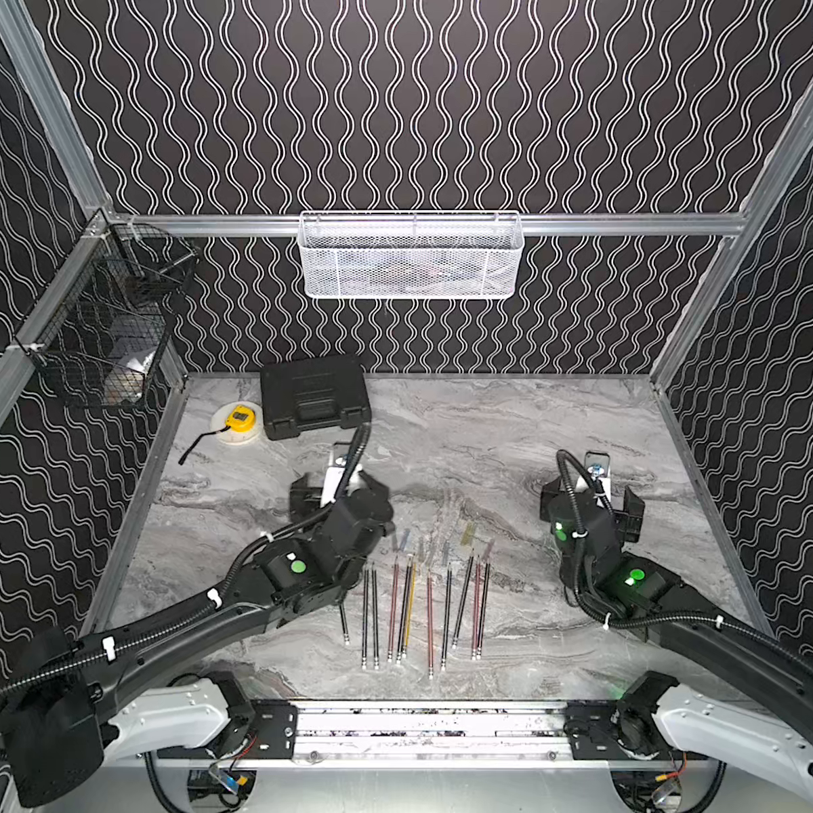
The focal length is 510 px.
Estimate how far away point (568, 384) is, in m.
1.218
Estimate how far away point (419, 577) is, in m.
0.912
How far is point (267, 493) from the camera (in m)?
1.026
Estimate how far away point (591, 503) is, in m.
0.614
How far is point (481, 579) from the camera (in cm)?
91.0
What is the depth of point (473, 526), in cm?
97.4
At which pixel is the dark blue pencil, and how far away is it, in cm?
(404, 604), 87.9 cm
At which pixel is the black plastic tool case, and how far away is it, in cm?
(297, 395), 111.8 cm
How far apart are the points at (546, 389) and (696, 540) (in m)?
0.446
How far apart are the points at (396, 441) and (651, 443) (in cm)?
56.0
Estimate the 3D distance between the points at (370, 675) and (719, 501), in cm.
78.9
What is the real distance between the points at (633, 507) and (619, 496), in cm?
33.4
